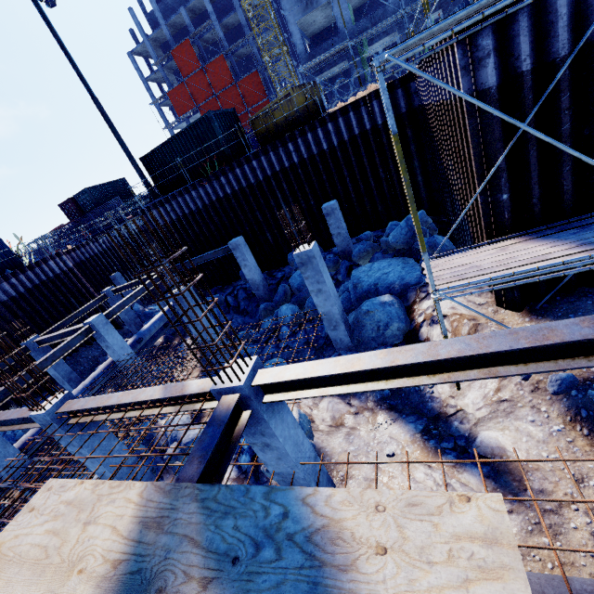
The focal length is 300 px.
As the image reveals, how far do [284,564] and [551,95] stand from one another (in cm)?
774

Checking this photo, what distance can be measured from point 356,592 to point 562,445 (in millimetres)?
5189

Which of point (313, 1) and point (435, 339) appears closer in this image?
point (435, 339)

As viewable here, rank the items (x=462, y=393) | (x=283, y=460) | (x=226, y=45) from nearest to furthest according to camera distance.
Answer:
(x=283, y=460)
(x=462, y=393)
(x=226, y=45)

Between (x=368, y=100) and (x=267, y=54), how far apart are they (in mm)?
30228

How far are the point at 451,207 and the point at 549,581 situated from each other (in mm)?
10206

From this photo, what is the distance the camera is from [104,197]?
3522cm

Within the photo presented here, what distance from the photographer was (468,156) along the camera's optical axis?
654 cm

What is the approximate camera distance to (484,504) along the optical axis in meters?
2.02

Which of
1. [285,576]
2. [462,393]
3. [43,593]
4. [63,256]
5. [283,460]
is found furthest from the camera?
[63,256]

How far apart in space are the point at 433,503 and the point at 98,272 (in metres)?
31.7

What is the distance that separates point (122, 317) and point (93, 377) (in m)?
6.32

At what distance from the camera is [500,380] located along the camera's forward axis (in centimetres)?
624

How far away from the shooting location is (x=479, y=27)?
15.8ft

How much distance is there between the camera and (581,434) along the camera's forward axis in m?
5.09

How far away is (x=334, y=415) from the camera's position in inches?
311

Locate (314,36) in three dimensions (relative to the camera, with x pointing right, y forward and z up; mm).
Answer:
(1743, 30156, 26434)

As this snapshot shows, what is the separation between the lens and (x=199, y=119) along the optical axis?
50.1 ft

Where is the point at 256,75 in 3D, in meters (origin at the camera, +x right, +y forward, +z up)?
(-6.11, 44.97, 33.52)

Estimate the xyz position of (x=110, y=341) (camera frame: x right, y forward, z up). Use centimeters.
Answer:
(-800, 1277, -189)

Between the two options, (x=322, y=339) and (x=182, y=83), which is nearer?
(x=322, y=339)

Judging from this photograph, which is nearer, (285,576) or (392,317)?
(285,576)

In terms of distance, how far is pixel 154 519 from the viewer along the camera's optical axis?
9.80 feet
